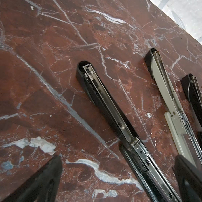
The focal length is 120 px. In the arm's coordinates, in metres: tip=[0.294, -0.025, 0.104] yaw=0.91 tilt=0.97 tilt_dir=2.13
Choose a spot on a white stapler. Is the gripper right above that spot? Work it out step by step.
White stapler: at (175, 120)
Spot straight below the gripper: (86, 158)
Gap right in the image ≈ 0.172 m
Gap up in the image ≈ 0.060 m
Image right, in the arm's axes = (cos(yaw), sin(yaw)) = (cos(0.91), sin(0.91)) = (0.614, 0.790)
Image up, in the arm's axes = (-sin(yaw), cos(yaw)) = (-0.790, 0.614)
Move = gap right × image right + gap up × image up = 0.172 × (0.614, 0.790) + 0.060 × (-0.790, 0.614) = (0.058, 0.173) m
Target = tip + move = (0.294, -0.025) + (0.058, 0.173) = (0.352, 0.148) m
Length of the move = √(0.058² + 0.173²) = 0.182 m
Lined up (within 0.02 m)? 0.182 ≥ 0.02, so no
